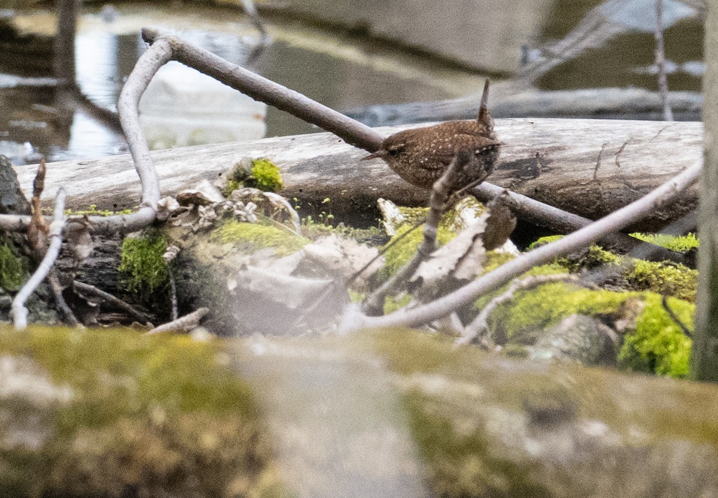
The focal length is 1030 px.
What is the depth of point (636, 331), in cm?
61.9
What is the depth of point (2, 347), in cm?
50.0
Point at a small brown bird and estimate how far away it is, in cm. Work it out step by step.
Position in the image: (442, 149)
Opposite edges: (365, 158), (495, 138)
Apparent size = sqrt((495 - 365)^2 + (158 - 138)^2) = 132 px
Actual size: about 10.1 cm
Distance = focal length * actual size / apparent size = 1030 * 10.1 / 132 = 78.8 cm
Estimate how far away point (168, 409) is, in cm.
49.0
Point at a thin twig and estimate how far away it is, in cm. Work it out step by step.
Position in the image: (536, 257)
Opposite edges: (352, 329), (700, 171)
Apparent size = sqrt((700 - 352)^2 + (329 - 171)^2) = 382 px
Actual size: about 22.9 cm
Distance = focal length * actual size / apparent size = 1030 * 22.9 / 382 = 61.7 cm
